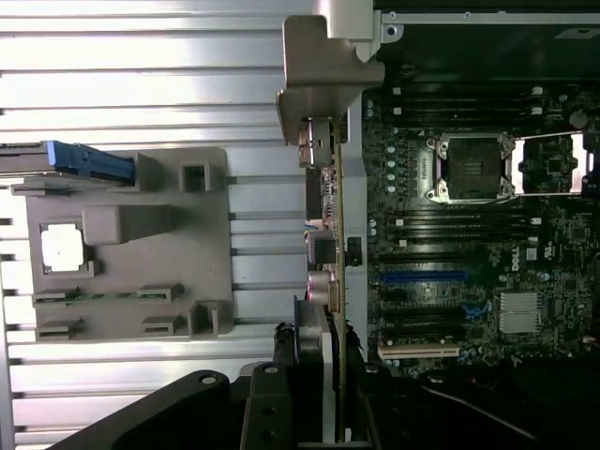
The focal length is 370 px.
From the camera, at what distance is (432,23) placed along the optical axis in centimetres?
24.1

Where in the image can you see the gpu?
(335, 235)

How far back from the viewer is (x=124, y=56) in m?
0.397

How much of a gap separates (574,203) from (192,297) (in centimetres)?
43.5

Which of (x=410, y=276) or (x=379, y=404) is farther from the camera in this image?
(x=410, y=276)

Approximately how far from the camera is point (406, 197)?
1.300ft

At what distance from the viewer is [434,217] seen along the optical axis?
39.7cm

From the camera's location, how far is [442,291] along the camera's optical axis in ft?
1.327

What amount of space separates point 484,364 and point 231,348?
284mm

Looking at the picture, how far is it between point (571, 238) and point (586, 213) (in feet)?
0.105

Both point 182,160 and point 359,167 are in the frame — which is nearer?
point 359,167

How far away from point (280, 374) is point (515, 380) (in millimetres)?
360

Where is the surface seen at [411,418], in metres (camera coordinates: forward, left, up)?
(0.080, -0.024, -0.041)

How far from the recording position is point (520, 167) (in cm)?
39.1

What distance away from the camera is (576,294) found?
0.409 metres

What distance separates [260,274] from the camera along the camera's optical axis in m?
0.417

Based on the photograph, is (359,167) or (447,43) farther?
(447,43)

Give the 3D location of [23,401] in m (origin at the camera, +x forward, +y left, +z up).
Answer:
(0.421, 0.317, -0.199)
